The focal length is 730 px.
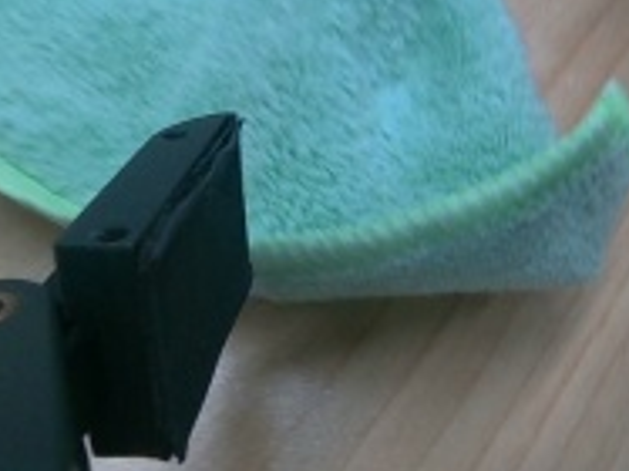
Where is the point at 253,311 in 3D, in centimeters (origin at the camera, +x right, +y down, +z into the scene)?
(-1.1, 1.4, 14.5)

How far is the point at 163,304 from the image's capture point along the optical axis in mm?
77

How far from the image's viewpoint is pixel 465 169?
0.150 metres

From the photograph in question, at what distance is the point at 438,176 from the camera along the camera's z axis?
0.150m

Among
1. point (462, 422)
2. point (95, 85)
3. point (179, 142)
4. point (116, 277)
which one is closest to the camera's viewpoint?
point (116, 277)

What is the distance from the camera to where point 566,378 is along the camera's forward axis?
5.56 inches

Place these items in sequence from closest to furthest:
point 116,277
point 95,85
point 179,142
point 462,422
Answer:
point 116,277
point 179,142
point 462,422
point 95,85

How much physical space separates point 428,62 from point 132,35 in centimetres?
6.7

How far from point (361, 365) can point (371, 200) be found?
3.2 cm

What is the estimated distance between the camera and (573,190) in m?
0.098

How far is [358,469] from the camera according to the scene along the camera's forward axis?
13.4cm

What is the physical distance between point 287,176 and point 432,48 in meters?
0.047

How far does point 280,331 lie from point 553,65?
0.307 ft

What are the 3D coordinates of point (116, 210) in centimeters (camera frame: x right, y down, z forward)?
(-2.0, -0.3, 8.0)

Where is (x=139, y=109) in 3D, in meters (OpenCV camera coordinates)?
(-0.036, -0.027, 0.159)

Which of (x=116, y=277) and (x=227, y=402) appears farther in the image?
(x=227, y=402)

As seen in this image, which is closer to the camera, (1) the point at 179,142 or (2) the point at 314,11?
(1) the point at 179,142

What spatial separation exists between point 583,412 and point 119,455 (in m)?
0.092

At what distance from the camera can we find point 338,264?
0.109 meters

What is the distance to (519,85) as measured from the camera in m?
0.157

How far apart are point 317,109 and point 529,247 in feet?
0.206

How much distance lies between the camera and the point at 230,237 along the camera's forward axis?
9.7 centimetres

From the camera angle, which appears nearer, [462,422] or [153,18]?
[462,422]
